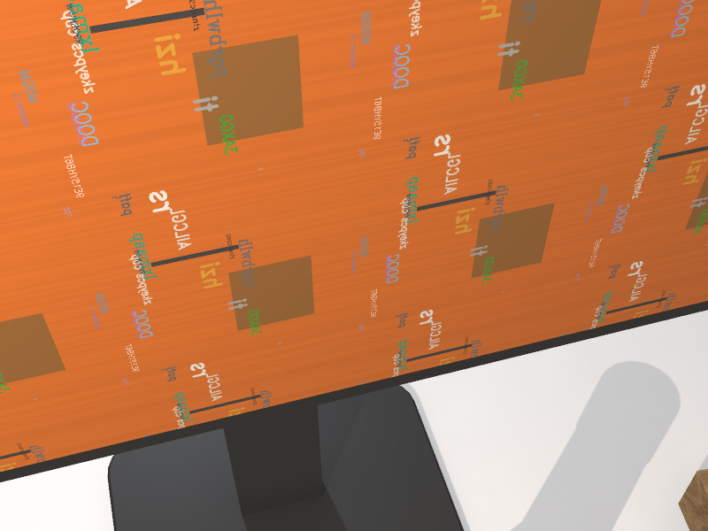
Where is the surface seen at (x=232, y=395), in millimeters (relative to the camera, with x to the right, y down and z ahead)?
(-64, 68, 490)

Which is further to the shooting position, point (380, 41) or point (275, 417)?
point (275, 417)

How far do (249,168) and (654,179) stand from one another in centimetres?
20.3

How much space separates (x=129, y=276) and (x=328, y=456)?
285mm

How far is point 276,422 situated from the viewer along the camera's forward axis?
1.776 feet

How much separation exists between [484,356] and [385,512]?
150 mm

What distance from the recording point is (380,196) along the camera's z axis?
408mm

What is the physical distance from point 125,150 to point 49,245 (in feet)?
0.185

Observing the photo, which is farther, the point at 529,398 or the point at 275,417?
the point at 529,398

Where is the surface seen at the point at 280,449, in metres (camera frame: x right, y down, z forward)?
(-0.044, 0.111, 0.565)

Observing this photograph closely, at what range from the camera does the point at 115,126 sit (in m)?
0.341

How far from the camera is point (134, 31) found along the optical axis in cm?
31.4

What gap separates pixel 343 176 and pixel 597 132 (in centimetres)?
11.7

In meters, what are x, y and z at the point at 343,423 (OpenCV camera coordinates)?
(-0.007, 0.112, 0.662)

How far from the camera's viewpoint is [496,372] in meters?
0.701

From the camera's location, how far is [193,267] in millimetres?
409

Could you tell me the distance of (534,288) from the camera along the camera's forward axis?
49.5 centimetres

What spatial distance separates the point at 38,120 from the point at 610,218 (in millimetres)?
277

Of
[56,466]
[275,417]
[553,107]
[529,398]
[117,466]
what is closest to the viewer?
[553,107]

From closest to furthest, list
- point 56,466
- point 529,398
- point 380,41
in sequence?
point 380,41, point 56,466, point 529,398

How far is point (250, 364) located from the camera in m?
0.474

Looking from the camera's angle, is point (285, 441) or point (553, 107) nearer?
point (553, 107)

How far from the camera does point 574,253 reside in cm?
48.1
